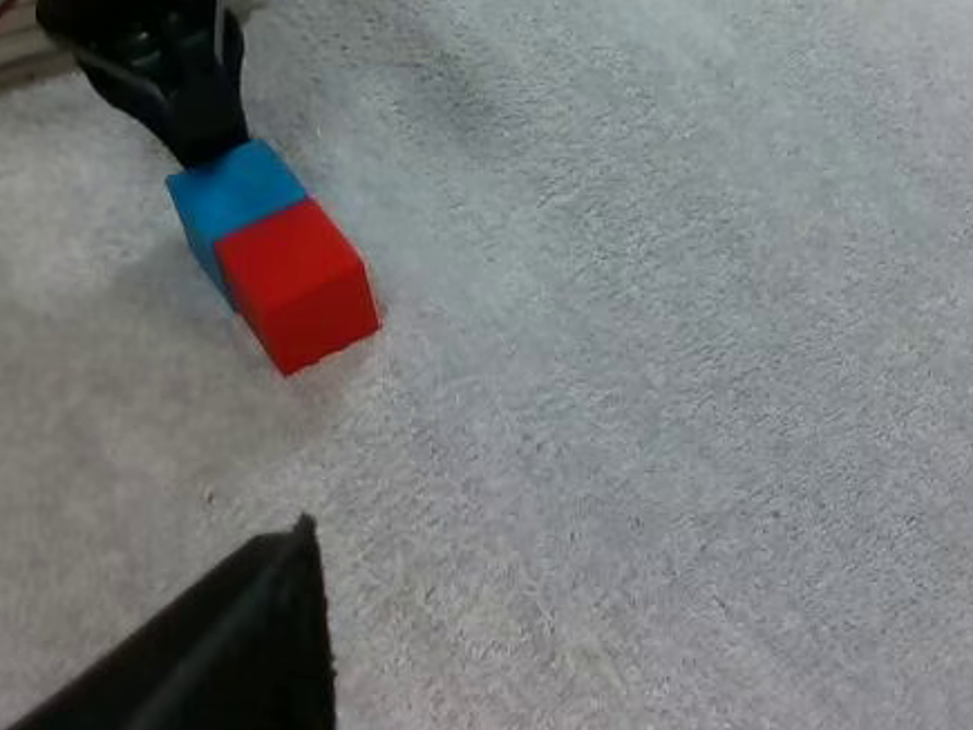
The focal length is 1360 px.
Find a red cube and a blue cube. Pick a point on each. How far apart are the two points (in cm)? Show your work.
Red cube: at (294, 276), depth: about 47.2 cm
Blue cube: at (238, 189), depth: about 49.9 cm
Gap in the image plane: about 4.1 cm
Depth gap = 49.9 - 47.2 = 2.7 cm
Distance = sqrt(gap in the image plane^2 + depth gap^2) = sqrt(4.1^2 + 2.7^2) = 4.9 cm
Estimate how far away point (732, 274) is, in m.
0.53
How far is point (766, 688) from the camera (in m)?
0.41
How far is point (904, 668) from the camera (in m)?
0.42
